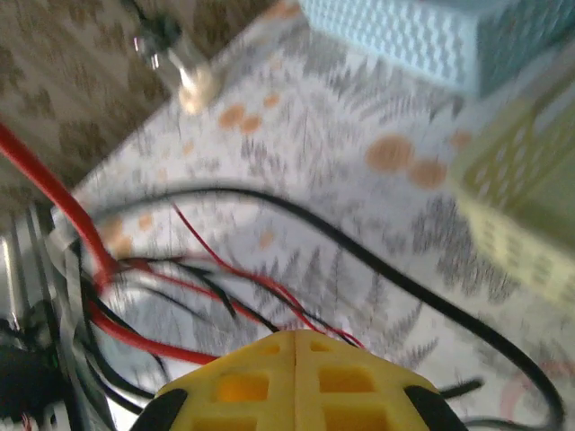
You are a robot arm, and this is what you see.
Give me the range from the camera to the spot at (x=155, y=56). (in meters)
~0.404 meters
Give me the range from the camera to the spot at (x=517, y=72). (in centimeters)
~28.8 centimeters
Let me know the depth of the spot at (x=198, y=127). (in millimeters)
~454 millimeters
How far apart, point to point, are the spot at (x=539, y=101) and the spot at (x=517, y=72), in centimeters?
~13.9 centimeters
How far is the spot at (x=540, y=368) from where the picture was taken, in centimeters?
~18.8 centimeters
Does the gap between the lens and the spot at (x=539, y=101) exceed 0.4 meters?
no
